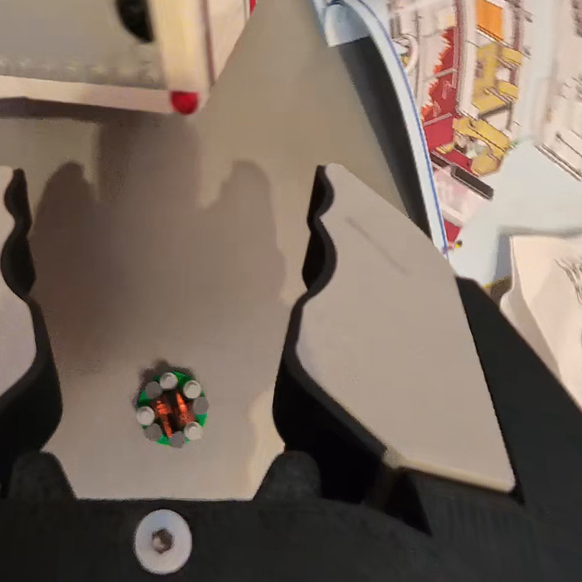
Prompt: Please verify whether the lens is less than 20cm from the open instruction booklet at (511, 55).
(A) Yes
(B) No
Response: (B)

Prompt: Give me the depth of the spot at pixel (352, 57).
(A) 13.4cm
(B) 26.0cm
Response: (B)

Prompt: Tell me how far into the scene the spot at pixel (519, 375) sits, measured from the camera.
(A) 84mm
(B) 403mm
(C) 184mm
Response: (A)

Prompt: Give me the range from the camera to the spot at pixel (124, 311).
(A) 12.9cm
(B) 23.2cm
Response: (B)

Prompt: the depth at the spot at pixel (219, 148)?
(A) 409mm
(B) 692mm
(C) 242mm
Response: (C)

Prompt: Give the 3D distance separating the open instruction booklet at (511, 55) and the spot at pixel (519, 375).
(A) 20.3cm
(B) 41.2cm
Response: (A)

